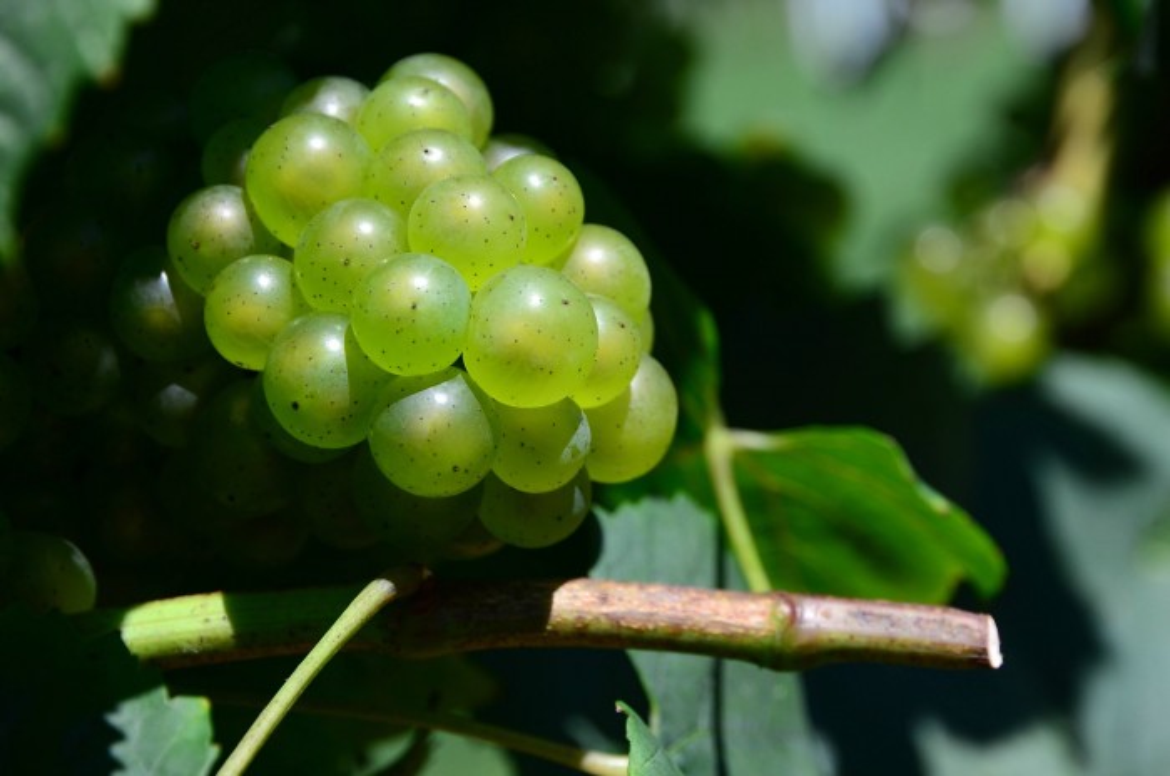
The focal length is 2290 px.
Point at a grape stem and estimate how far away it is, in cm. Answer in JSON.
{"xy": [565, 626], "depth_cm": 24.1}
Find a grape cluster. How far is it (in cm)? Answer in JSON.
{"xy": [406, 320], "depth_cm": 22.3}
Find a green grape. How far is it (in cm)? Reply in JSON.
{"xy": [530, 336], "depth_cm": 22.4}
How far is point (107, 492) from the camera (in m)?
0.250
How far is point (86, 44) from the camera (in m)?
0.258
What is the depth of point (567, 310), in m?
0.228
